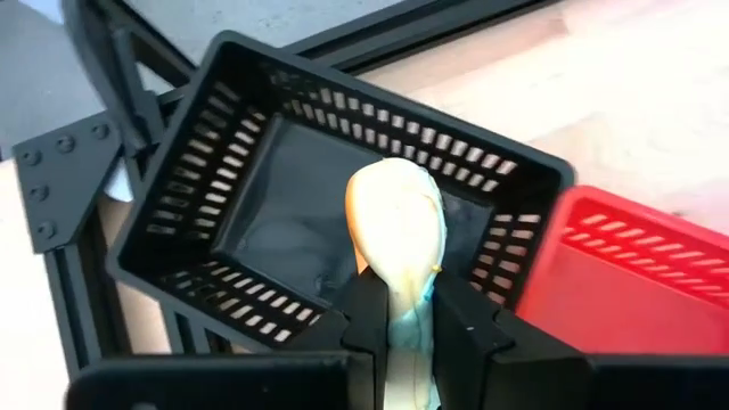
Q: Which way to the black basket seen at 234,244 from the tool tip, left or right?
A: Left
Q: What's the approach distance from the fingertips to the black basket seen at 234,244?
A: About 3.2 in
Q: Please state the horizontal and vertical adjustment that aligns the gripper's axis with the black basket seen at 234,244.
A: 3.2 in to the left, 1.2 in down
